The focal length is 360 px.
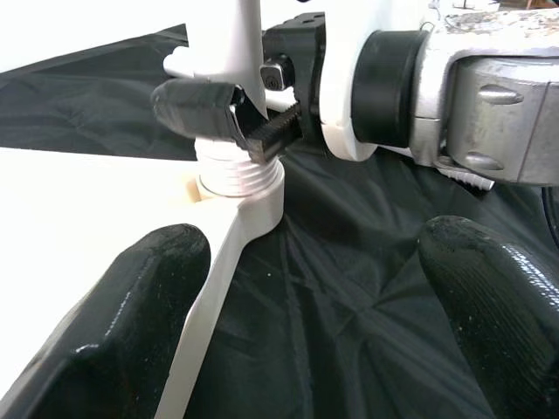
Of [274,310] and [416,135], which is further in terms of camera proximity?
[274,310]

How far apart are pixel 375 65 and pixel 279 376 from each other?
143 millimetres

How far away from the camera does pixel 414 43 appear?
4.74 inches

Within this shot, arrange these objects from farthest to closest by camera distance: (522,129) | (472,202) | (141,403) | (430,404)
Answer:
(472,202)
(430,404)
(522,129)
(141,403)

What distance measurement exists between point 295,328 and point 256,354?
0.081 feet

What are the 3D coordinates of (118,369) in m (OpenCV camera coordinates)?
(-0.027, 0.027, 0.059)

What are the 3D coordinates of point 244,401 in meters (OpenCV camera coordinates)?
(-0.016, 0.089, 0.163)

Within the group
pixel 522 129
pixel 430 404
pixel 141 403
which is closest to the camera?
pixel 141 403

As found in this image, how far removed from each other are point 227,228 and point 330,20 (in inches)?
4.38

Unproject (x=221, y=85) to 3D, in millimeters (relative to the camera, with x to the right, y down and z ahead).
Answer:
(-25, -52, 153)

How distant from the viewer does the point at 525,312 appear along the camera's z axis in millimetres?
62

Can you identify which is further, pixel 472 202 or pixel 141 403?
pixel 472 202

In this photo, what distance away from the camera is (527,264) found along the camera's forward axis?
2.59 inches

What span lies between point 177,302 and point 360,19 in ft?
0.358

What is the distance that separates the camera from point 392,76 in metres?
0.121

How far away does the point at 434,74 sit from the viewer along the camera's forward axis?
0.381 feet

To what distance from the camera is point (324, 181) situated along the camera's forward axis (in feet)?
0.921

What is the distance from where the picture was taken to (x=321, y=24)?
140 mm

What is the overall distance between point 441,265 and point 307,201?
0.592 feet

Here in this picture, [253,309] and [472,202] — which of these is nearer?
[253,309]

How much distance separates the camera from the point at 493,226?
0.245 meters

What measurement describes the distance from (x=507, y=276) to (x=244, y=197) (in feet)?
0.532

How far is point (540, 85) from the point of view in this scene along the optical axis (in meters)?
0.098
